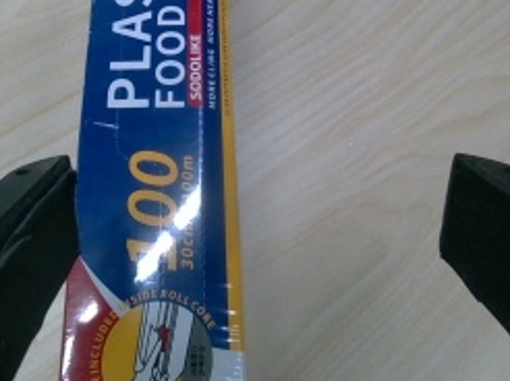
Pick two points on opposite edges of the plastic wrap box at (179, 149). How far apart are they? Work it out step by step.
Real span ≈ 4.9 cm
Opposite edges: (79, 149), (235, 149)
Apparent span = 235 − 79 = 156 px
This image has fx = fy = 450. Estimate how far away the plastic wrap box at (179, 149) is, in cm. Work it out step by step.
Distance from the camera = focal length × real span ÷ apparent span = 450 × 4.9 ÷ 156 = 14.1 cm
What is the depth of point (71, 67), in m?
0.206
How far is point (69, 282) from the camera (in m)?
0.127
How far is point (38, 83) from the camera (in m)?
0.201
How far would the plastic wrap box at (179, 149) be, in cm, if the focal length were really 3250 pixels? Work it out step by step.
Distance from the camera = focal length × real span ÷ apparent span = 3250 × 4.9 ÷ 156 = 102.1 cm
